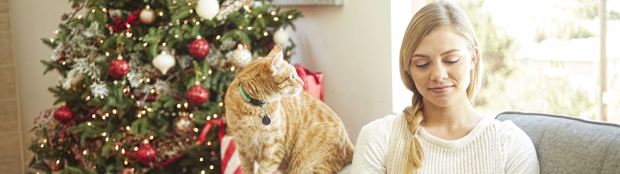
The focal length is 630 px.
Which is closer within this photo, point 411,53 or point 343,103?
point 411,53

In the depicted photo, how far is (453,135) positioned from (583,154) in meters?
0.30

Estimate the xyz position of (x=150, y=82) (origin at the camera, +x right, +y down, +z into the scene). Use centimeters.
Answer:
(-84, -2, 331)

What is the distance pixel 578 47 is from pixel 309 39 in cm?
174

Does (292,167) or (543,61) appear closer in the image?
(292,167)

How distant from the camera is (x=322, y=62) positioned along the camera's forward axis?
3.55 metres

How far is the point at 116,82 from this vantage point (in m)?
3.17

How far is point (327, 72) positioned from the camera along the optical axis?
11.5 feet

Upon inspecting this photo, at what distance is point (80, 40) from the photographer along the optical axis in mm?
3334

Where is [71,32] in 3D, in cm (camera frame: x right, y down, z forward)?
(-129, -29, 339)

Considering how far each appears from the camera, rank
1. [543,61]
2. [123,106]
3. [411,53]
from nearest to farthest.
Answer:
1. [411,53]
2. [543,61]
3. [123,106]

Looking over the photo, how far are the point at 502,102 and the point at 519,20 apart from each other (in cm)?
36

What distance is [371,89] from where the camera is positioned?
3061 mm

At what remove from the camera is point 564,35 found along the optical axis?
7.48ft

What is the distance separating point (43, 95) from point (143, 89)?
161 cm

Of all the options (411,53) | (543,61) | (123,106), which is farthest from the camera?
(123,106)

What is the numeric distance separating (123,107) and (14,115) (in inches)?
64.0

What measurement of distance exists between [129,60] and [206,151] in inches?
24.5

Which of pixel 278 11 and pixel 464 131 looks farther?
pixel 278 11

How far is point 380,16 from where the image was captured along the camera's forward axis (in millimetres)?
2906

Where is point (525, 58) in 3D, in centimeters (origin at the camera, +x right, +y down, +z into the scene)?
(84, -11, 245)

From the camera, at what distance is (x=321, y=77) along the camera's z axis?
10.8 ft

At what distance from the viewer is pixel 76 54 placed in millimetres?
3400
